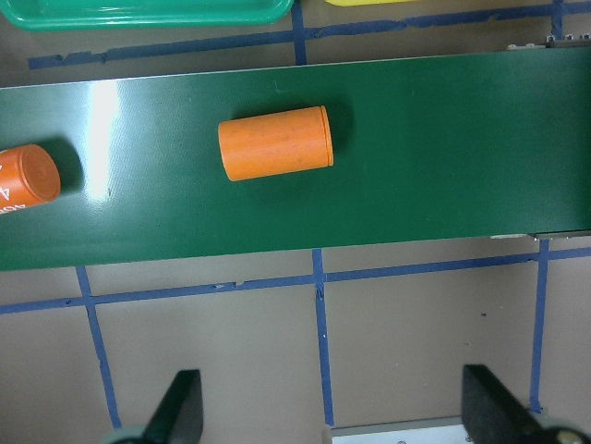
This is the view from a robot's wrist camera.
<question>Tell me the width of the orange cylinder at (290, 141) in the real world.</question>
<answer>4 cm</answer>
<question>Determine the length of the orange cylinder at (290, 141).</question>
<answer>8 cm</answer>
